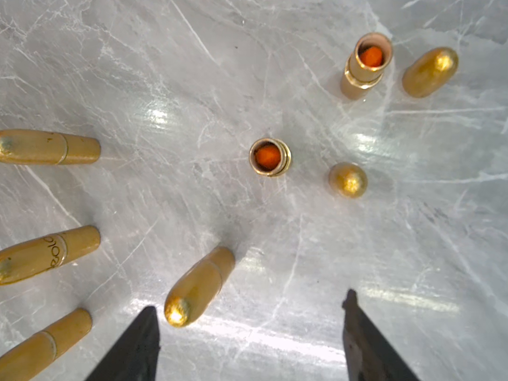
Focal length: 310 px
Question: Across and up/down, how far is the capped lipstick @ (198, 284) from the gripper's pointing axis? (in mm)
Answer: It's 27mm to the left and 36mm down in the gripper's frame.

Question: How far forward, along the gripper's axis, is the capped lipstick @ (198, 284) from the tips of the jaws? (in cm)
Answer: 4.4cm forward.

